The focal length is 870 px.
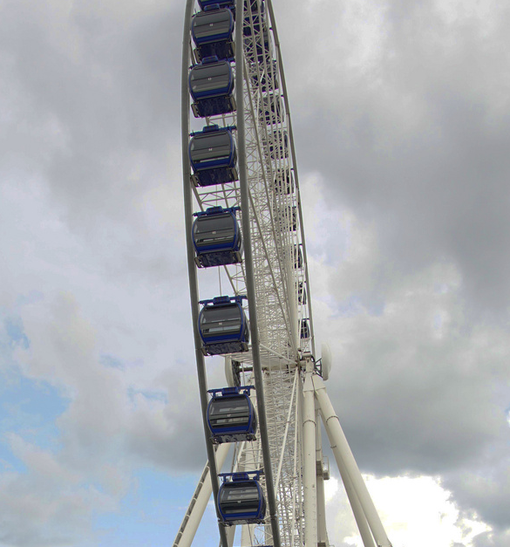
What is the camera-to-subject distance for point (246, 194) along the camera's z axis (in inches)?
1475

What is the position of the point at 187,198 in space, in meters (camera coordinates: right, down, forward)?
(-3.02, -3.29, 38.90)

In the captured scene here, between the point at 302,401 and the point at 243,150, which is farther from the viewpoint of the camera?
the point at 302,401

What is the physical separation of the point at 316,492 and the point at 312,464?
487 centimetres

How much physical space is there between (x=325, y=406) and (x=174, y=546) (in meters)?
11.1

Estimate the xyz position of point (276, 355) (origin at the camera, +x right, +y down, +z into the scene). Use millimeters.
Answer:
(1180, 4443, 47162)

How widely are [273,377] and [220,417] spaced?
30.8 ft

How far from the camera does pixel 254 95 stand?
143 feet

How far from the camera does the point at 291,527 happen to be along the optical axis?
42.7 metres

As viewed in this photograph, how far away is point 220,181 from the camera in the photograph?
39.1 m

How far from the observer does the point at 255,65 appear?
4459 cm

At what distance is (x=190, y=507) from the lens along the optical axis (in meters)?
45.1

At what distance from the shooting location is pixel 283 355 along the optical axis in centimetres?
4836

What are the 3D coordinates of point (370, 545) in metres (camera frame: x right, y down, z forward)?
(6.01, 14.05, 44.39)

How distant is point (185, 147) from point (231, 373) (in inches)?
616

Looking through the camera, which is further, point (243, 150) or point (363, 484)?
point (363, 484)

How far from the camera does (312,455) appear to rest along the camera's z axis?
45.2 metres

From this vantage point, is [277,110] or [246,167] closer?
[246,167]

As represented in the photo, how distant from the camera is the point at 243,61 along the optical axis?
39.2 meters

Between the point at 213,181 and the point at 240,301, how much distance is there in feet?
18.0

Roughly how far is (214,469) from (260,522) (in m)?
3.22
